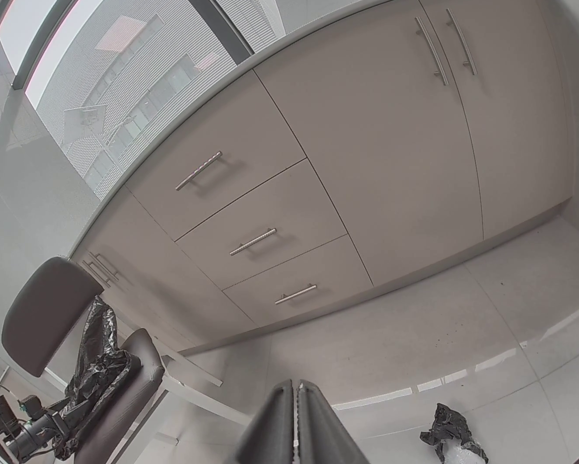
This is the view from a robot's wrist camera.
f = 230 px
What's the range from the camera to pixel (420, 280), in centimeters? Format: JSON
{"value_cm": 71.8}
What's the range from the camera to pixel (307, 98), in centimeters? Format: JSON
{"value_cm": 43.3}
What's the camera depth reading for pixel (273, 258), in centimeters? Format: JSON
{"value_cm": 64.2}
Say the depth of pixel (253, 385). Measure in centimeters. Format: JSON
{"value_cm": 72.7}
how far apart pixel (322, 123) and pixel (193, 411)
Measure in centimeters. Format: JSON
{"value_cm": 113.7}
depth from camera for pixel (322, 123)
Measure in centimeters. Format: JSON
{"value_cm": 45.6}
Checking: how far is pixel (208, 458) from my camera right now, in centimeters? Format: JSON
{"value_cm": 52.6}
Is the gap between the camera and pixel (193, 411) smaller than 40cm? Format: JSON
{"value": false}
